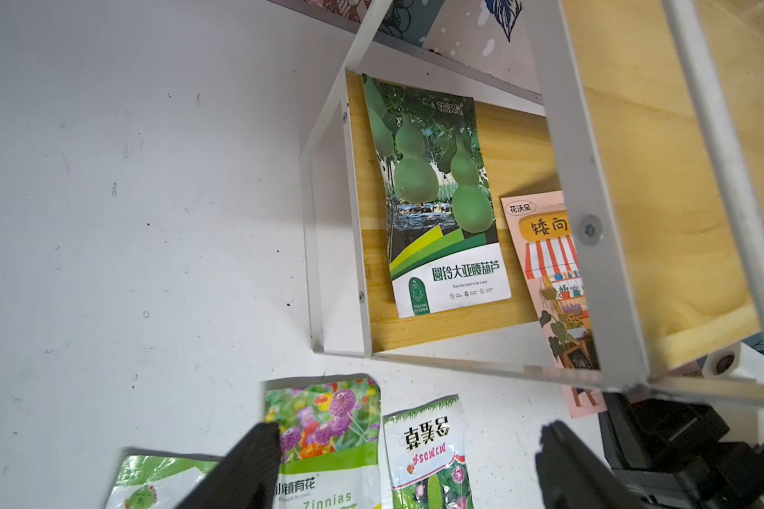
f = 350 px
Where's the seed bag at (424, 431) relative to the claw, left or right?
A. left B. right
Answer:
B
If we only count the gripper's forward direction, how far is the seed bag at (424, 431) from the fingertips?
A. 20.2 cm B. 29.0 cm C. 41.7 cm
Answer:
A
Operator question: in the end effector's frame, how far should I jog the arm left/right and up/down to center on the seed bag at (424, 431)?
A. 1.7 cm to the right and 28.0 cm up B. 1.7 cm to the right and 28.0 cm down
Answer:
B
